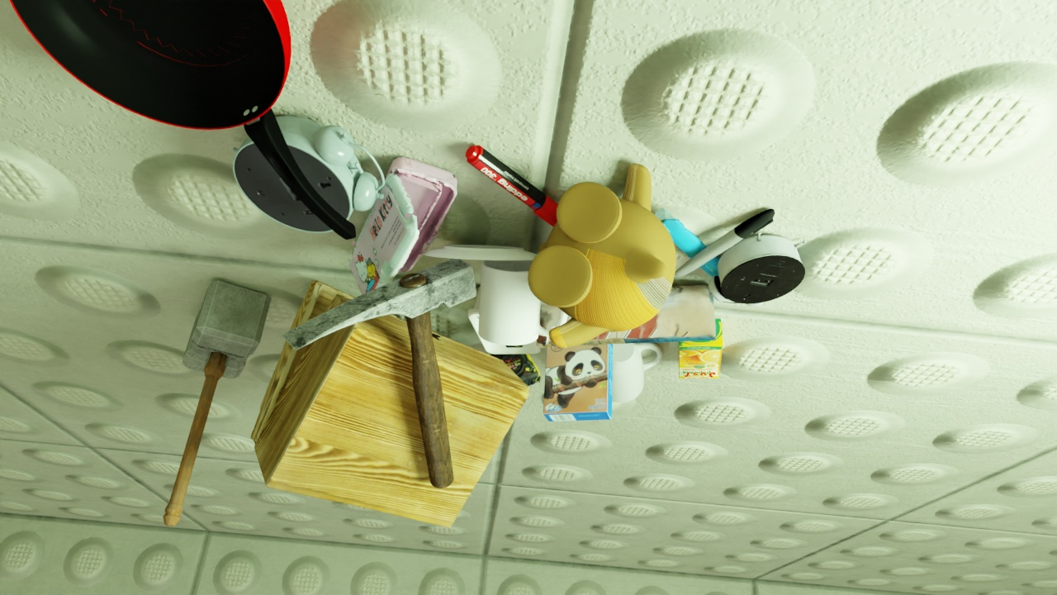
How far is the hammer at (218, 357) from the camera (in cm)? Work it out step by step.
Edge pixels: (254, 289), (165, 526)
Real size across the view ~ 34.7 cm
Size in the image = sqrt((254 - 165)**2 + (526 - 289)**2) = 253 px
Focal length ~ 760 px
Depth = focal length * real size / size in the image = 760 * 34.7 / 253 = 104.2 cm
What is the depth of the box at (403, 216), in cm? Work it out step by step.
Edge pixels: (424, 162), (364, 292)
Real size across the view ~ 15.8 cm
Size in the image = sqrt((424 - 364)**2 + (292 - 162)**2) = 143 px
Depth = focal length * real size / size in the image = 760 * 15.8 / 143 = 84.0 cm
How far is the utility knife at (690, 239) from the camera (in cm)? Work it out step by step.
Edge pixels: (655, 212), (717, 270)
Real size across the view ~ 9.8 cm
Size in the image = sqrt((717 - 655)**2 + (270 - 212)**2) = 85 px
Depth = focal length * real size / size in the image = 760 * 9.8 / 85 = 87.6 cm
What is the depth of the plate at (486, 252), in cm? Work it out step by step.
Edge pixels: (427, 251), (535, 254)
Real size across the view ~ 12.4 cm
Size in the image = sqrt((535 - 427)**2 + (254 - 251)**2) = 108 px
Depth = focal length * real size / size in the image = 760 * 12.4 / 108 = 87.3 cm
